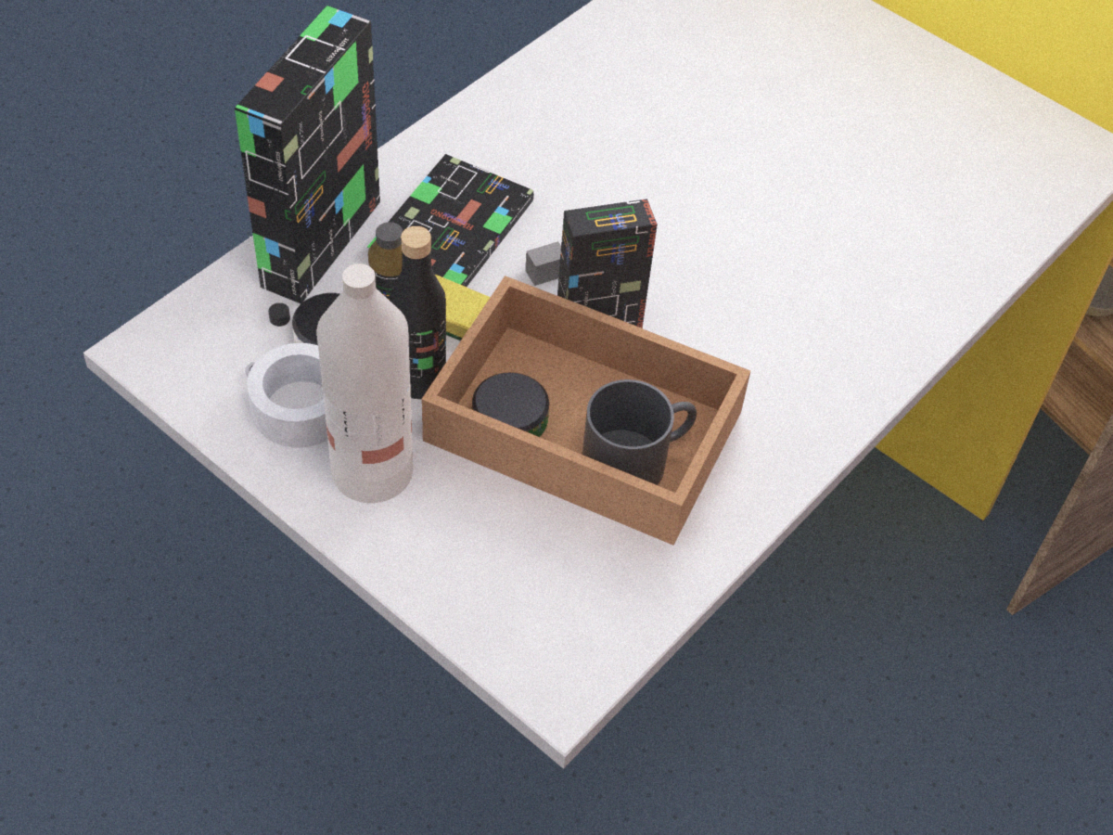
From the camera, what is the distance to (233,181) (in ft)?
10.437

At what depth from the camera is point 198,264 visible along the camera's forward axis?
9.979 ft

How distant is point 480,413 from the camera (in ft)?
5.680

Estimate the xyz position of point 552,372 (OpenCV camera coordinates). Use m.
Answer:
(-0.005, -0.051, 1.816)

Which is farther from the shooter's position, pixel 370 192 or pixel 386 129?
pixel 386 129

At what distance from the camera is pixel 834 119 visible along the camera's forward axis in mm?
2104

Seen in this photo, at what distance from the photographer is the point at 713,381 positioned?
1.762m

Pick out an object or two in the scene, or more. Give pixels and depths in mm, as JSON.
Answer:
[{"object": "block", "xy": [543, 263], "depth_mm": 1875}, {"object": "cap", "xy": [279, 314], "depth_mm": 1832}]

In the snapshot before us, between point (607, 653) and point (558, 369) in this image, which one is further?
point (558, 369)

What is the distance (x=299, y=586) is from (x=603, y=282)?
3.476ft

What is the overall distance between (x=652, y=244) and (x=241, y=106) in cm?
46.3

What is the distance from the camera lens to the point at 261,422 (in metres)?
1.726

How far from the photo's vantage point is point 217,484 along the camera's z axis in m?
2.739

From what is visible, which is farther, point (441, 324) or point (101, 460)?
point (101, 460)

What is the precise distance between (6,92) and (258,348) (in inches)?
70.43

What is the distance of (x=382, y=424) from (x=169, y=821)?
1.057 m

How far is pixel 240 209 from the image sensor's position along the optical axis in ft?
10.288

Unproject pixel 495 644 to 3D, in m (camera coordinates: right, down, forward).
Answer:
(-0.061, 0.228, 1.603)
